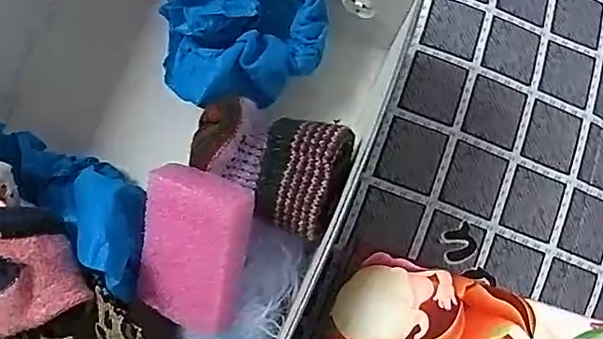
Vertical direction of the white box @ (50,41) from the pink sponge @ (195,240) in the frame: up
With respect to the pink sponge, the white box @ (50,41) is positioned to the left in the frame.
